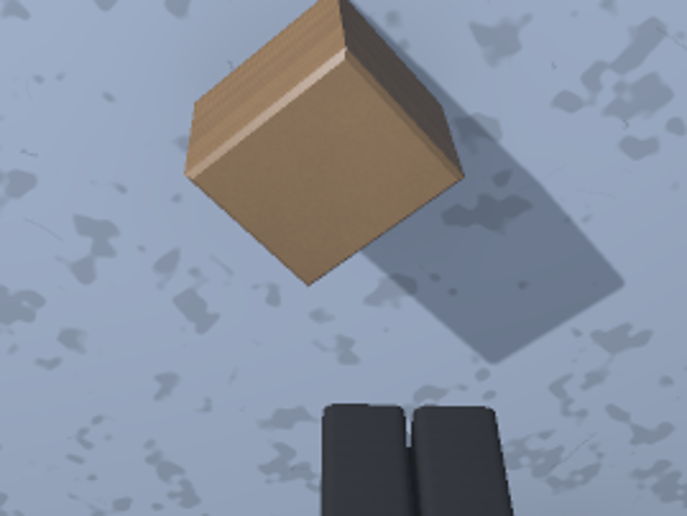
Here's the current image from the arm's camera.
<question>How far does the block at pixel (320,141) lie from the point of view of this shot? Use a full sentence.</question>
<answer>The camera's distance to the block at pixel (320,141) comes out to 15 centimeters.</answer>
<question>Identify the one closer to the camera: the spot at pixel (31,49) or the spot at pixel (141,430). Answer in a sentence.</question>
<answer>From the camera's viewpoint, the closer of the spot at pixel (31,49) and the spot at pixel (141,430) is the spot at pixel (31,49).</answer>
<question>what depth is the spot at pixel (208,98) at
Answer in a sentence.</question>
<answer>Relative to the camera, the spot at pixel (208,98) sits at a depth of 17 centimeters.</answer>
